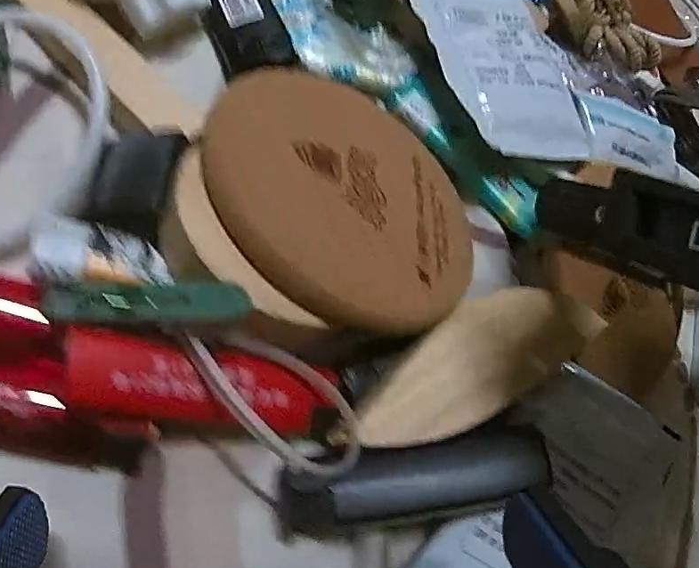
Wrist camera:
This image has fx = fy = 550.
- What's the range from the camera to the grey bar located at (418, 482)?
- roughly 141 mm
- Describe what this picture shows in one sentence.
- A blurry close-up of a cluttered pile of household items, including a round brown lidded box, red packaging, a dark grey cylindrical item and printed packets, on a light patterned surface.
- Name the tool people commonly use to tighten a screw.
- A screwdriver
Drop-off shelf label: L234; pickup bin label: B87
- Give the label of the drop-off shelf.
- L234
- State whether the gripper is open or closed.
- Open
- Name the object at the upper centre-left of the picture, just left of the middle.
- A round brown box with a lid
